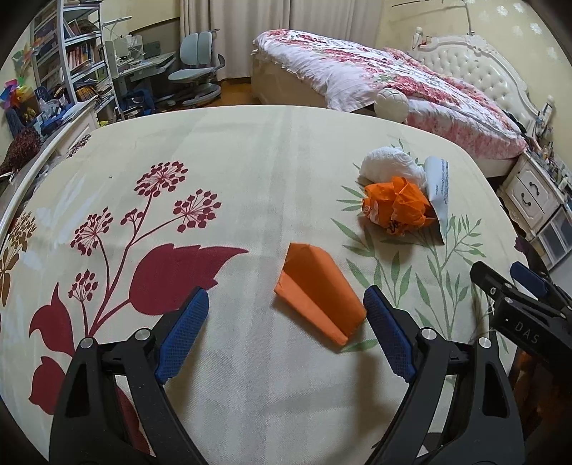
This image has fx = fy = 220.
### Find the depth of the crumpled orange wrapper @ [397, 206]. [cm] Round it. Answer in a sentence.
Seen from the camera, the crumpled orange wrapper @ [397, 206] lies at a depth of 13 cm.

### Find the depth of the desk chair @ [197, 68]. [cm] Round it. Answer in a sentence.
Seen from the camera, the desk chair @ [197, 68] lies at a depth of 171 cm.

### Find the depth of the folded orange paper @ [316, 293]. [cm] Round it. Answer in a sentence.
Seen from the camera, the folded orange paper @ [316, 293] lies at a depth of 11 cm.

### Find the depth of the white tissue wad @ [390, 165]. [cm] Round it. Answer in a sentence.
Seen from the camera, the white tissue wad @ [390, 165] lies at a depth of 16 cm.

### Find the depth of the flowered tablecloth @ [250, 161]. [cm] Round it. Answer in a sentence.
Seen from the camera, the flowered tablecloth @ [250, 161] lies at a depth of 20 cm.

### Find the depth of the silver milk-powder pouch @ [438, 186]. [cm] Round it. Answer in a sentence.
Seen from the camera, the silver milk-powder pouch @ [438, 186] lies at a depth of 16 cm.

